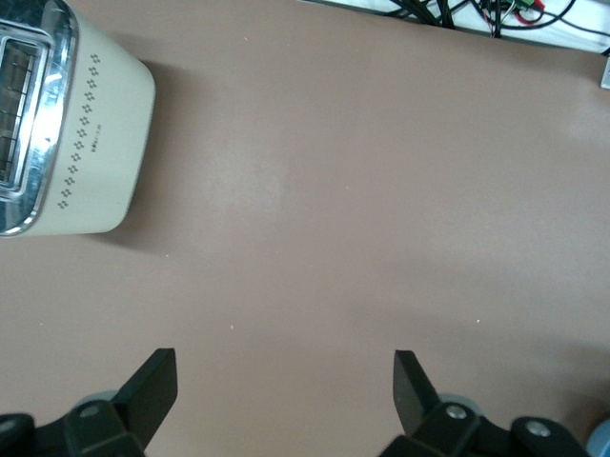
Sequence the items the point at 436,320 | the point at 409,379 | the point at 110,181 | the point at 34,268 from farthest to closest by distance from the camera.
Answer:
1. the point at 34,268
2. the point at 436,320
3. the point at 110,181
4. the point at 409,379

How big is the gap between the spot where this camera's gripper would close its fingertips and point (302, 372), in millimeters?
383

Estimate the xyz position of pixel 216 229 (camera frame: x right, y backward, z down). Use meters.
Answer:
(-0.130, -0.526, -0.004)

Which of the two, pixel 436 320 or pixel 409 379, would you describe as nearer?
pixel 409 379

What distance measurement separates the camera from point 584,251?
0.484 meters

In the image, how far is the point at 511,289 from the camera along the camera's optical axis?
49.4 centimetres

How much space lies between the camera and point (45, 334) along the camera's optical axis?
0.555m

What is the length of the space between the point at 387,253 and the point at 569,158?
26.9 cm

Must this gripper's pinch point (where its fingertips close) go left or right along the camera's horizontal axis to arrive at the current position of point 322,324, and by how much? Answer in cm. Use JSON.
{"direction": "right", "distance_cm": 3.1}

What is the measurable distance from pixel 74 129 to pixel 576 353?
667mm

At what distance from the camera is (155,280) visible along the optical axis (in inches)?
21.13

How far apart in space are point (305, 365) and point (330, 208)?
0.223 meters

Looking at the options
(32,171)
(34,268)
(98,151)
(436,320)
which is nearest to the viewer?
(32,171)

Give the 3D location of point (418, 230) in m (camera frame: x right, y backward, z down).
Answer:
(0.151, -0.502, -0.002)

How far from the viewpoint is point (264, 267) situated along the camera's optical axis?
1.712 ft

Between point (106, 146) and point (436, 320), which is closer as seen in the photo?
point (106, 146)

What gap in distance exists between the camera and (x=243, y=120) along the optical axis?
518 millimetres

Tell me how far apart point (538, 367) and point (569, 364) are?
0.129 ft

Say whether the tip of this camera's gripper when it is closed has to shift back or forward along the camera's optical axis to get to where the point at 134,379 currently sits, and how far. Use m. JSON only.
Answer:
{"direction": "back", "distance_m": 0.038}

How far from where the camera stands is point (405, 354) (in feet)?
0.471

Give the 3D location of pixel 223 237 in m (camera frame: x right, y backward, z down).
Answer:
(-0.120, -0.526, 0.007)

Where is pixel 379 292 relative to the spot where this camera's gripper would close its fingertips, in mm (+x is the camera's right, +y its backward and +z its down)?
(109, -345, 21)

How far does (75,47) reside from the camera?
0.357 meters

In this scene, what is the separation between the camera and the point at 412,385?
123mm

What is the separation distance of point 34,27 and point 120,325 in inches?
15.19

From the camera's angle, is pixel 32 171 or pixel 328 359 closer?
pixel 32 171

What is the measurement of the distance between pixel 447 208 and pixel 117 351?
0.519 meters
